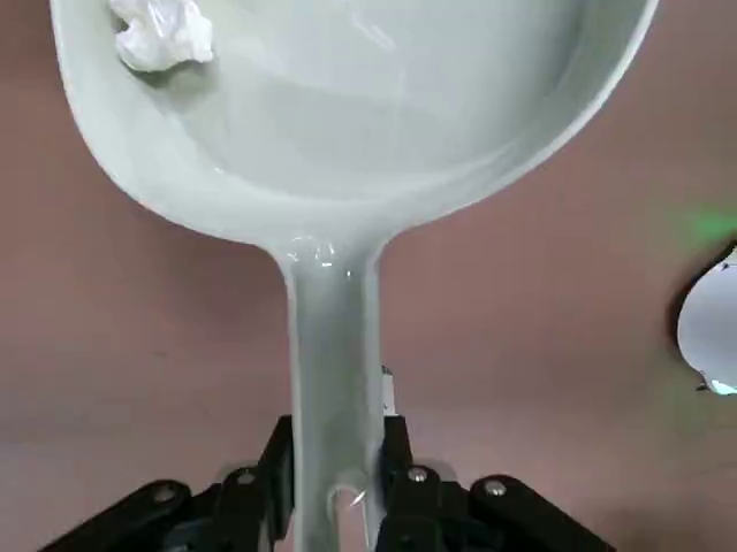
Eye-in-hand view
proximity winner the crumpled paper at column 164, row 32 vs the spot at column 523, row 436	crumpled paper at column 164, row 32
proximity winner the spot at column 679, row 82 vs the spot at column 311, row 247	spot at column 311, row 247
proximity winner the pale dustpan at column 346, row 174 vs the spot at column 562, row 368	pale dustpan at column 346, row 174
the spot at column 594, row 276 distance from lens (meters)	0.474
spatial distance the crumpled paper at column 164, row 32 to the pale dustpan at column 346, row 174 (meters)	0.097
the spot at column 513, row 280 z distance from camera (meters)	0.461
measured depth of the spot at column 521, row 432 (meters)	0.513
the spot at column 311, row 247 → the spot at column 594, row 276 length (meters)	0.419
